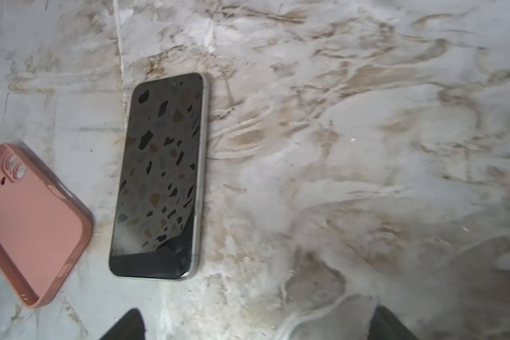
Would panning the wrist camera slightly left bring the bare phone nearer the image centre?
yes
If you had to nudge the bare phone into the gripper's reach, which direction, left or right, in the camera frame would you nudge it?
right
